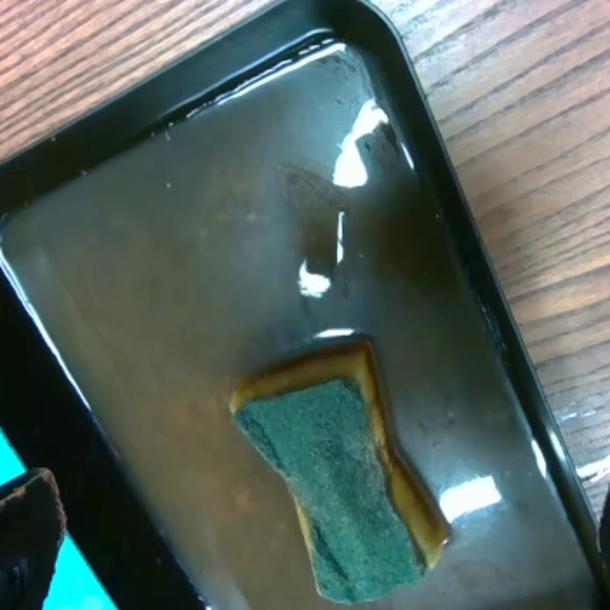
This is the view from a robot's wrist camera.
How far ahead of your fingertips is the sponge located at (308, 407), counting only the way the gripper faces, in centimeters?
9.4
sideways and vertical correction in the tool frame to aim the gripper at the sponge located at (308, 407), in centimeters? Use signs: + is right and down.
-0.8, 4.8
